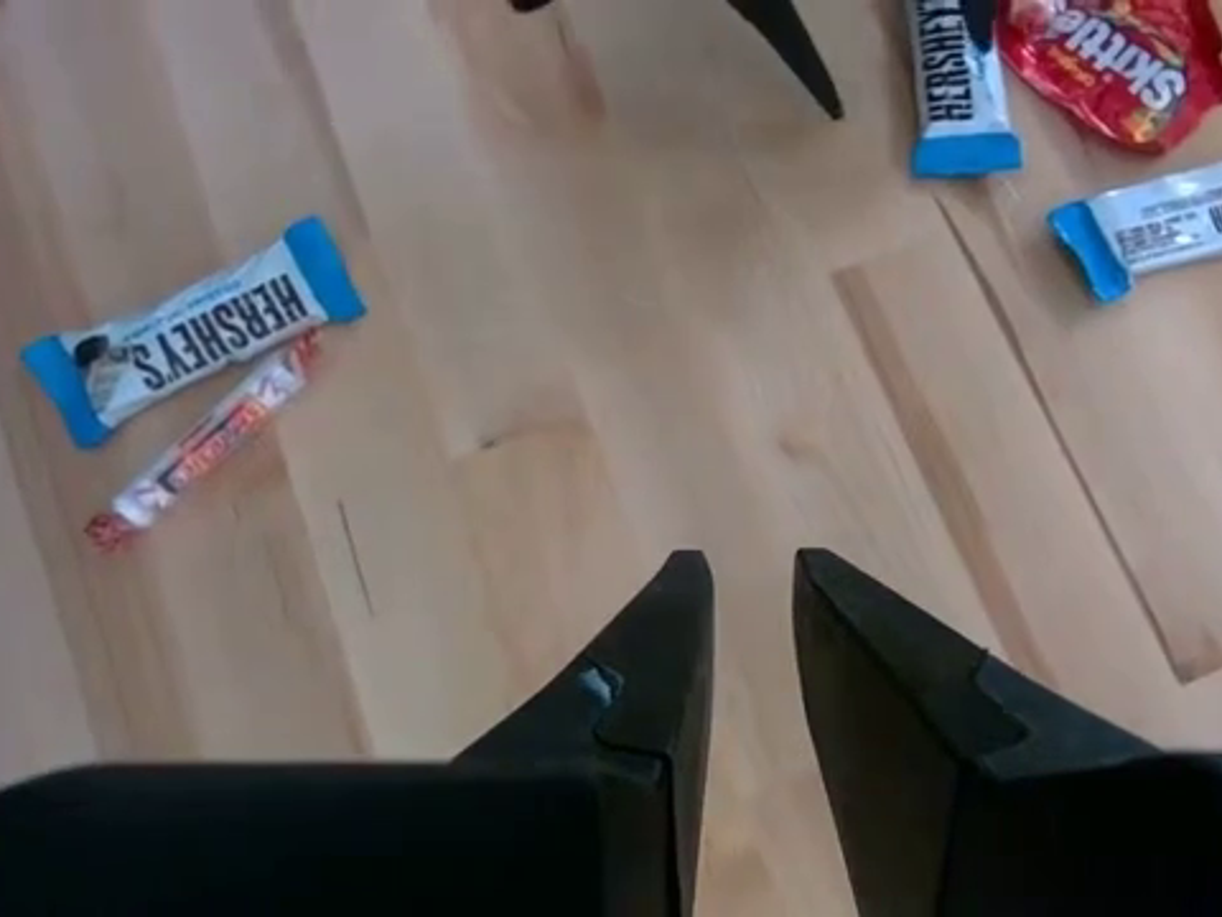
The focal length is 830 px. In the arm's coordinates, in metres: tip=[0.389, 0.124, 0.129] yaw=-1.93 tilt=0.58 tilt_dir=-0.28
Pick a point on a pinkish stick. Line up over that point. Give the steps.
Pinkish stick: pixel (204, 457)
Spot straight below the gripper: (753, 619)
Gap right in the picture ≈ -0.158 m
Gap up in the picture ≈ 0.045 m
Picture right, in the arm's axes = (cos(yaw), sin(yaw)) = (cos(-1.93), sin(-1.93)) = (-0.352, -0.936)
Picture up, in the arm's axes = (-sin(yaw), cos(yaw)) = (0.936, -0.352)
Move = gap right · picture right + gap up · picture up = -0.158 · (-0.352, -0.936) + 0.045 · (0.936, -0.352) = (0.098, 0.132) m
Goal = tip + move = (0.389, 0.124) + (0.098, 0.132) = (0.487, 0.256) m
Distance to move = √(0.098² + 0.132²) = 0.164 m
Lined up before moving (within 0.02 m)? 0.164 ≥ 0.02, so no
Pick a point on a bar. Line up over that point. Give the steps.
Bar: pixel (187, 332)
Spot straight below the gripper: (753, 619)
Gap right in the picture ≈ -0.165 m
Gap up in the picture ≈ 0.081 m
Picture right, in the arm's axes = (cos(yaw), sin(yaw)) = (cos(-1.93), sin(-1.93)) = (-0.352, -0.936)
Picture up, in the arm's axes = (-sin(yaw), cos(yaw)) = (0.936, -0.352)
Move = gap right · picture right + gap up · picture up = -0.165 · (-0.352, -0.936) + 0.081 · (0.936, -0.352) = (0.134, 0.126) m
Goal = tip + move = (0.389, 0.124) + (0.134, 0.126) = (0.523, 0.250) m
Distance to move = √(0.134² + 0.126²) = 0.184 m
Lined up before moving (within 0.02 m)? 0.184 ≥ 0.02, so no
